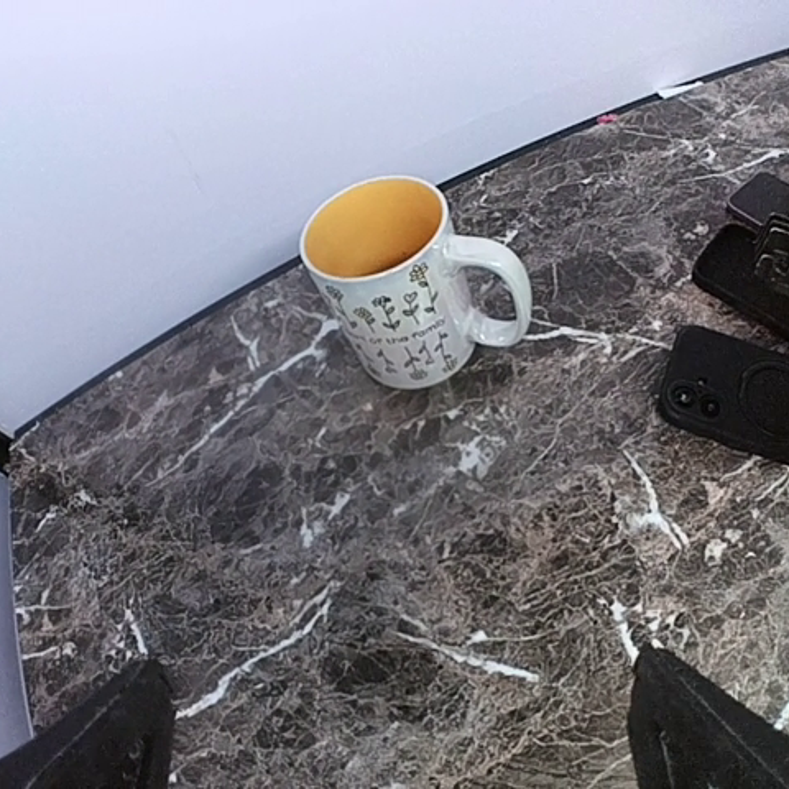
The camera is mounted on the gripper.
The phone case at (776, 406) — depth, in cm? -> 29.3
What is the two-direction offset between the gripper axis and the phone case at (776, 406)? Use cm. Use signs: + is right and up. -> (+23.6, -3.8)
